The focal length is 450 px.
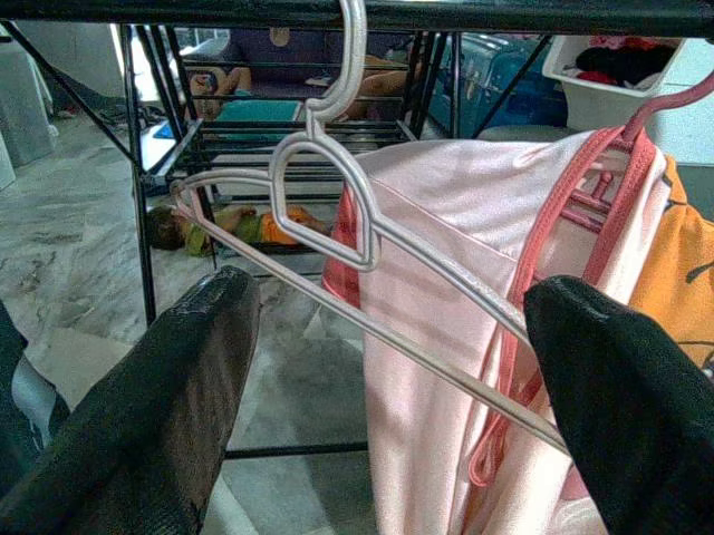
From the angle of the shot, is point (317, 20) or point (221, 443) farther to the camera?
point (317, 20)

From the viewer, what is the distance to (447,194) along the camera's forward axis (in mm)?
322

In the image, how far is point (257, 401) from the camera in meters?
1.049

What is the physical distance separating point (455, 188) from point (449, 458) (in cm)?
23.2

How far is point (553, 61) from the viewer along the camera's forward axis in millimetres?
990

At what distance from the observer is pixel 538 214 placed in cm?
28.7

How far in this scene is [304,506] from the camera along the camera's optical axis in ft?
2.783

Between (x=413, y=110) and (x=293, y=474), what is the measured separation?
81.9cm

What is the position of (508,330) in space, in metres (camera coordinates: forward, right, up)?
(0.305, 0.102, -0.045)

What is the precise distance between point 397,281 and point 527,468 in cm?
16.8

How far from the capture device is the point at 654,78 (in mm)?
851

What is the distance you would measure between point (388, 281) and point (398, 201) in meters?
0.067

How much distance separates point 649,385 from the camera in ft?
0.208

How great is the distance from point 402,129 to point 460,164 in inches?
29.58

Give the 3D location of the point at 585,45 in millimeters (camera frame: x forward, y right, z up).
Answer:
(989, 503, 480)

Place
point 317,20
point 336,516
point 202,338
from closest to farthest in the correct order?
1. point 202,338
2. point 317,20
3. point 336,516

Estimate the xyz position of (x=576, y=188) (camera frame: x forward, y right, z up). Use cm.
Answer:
(27.6, 13.5, 4.6)

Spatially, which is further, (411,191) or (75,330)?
(75,330)

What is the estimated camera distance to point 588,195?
0.274 m

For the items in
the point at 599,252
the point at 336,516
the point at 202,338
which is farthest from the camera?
the point at 336,516

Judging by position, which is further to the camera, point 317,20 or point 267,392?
point 267,392

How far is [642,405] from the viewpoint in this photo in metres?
0.065

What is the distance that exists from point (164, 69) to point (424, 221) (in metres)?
0.676
